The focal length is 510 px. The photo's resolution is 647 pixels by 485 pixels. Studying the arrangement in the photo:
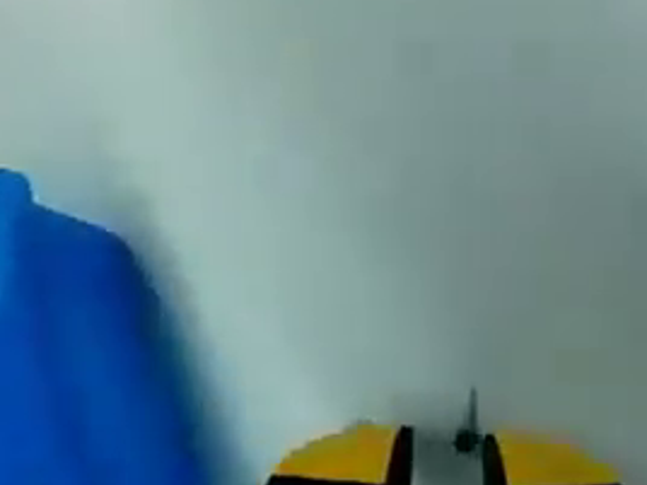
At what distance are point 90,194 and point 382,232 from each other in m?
0.11

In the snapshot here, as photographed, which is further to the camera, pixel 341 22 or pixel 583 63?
pixel 341 22

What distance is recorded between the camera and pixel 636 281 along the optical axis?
0.385ft

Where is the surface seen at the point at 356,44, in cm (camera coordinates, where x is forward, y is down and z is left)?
(15.4, -6.3, -0.9)

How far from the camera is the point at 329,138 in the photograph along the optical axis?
5.93 inches

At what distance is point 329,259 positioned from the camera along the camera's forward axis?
5.68 inches

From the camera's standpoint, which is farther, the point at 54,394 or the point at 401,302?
the point at 401,302

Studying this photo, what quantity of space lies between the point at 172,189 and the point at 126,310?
0.139 feet

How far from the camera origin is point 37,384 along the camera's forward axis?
0.337 ft

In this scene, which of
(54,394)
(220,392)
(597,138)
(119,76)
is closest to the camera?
(54,394)

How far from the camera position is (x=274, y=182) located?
15.4 cm

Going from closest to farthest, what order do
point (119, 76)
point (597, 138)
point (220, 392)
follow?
point (597, 138)
point (220, 392)
point (119, 76)

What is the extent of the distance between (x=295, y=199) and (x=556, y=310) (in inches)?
3.17

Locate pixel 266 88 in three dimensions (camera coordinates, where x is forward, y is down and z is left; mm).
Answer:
(161, -50, 20)

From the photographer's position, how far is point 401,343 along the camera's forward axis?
0.13m

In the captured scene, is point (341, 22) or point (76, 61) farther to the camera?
point (76, 61)

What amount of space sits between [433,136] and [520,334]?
2.40 inches

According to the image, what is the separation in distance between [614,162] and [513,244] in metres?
0.04

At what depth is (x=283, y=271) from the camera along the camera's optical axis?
0.15m

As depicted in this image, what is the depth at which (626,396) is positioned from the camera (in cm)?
11.3

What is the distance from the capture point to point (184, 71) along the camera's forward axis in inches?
6.81

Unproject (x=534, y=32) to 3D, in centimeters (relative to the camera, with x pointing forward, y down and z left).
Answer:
(13.7, -6.5, -6.3)

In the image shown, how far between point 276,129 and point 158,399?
0.299ft
